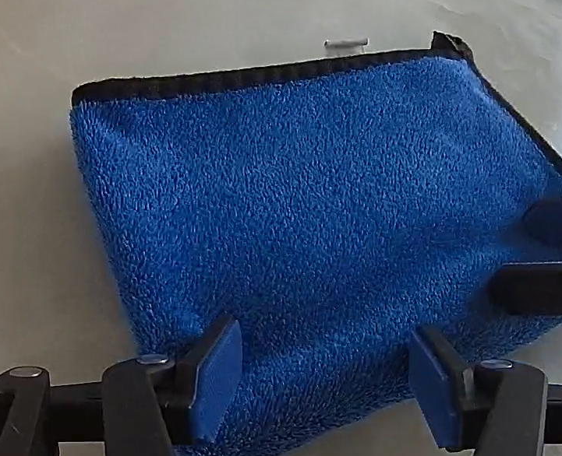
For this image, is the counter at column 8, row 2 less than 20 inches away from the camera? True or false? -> true
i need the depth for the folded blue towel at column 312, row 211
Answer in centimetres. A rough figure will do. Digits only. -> 21
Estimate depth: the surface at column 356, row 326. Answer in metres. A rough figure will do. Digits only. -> 0.18
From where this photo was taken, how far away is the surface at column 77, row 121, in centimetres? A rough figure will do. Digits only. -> 20
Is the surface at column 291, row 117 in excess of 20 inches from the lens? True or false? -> false
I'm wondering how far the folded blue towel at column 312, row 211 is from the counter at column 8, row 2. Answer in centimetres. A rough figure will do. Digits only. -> 22
